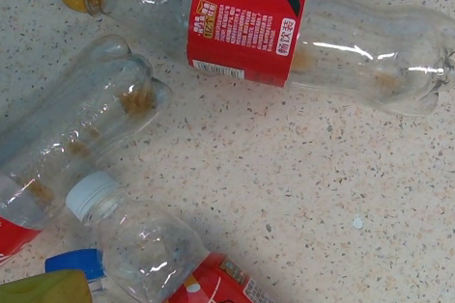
<question>In the horizontal range covered by the white-capped bottle at (183, 280) and the yellow-capped bottle at (279, 30), is the yellow-capped bottle at (279, 30) at the left or right end? Format: JSON</question>
<answer>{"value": "right"}</answer>
<question>If x-coordinates increased from the right edge toward the left edge, would the white-capped bottle at (183, 280) have a higher x-coordinate than the yellow-capped bottle at (279, 30)? Format: JSON</question>
<answer>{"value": "yes"}</answer>
<question>Suppose the picture is drawn on a screen starting at its top row. Which shows up first, the yellow-capped bottle at (279, 30) or the white-capped bottle at (183, 280)? Format: JSON</question>
<answer>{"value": "the yellow-capped bottle"}</answer>
<question>If this photo were flipped upside down, would the white-capped bottle at (183, 280) appear below the yellow-capped bottle at (279, 30)? Format: JSON</question>
<answer>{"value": "no"}</answer>
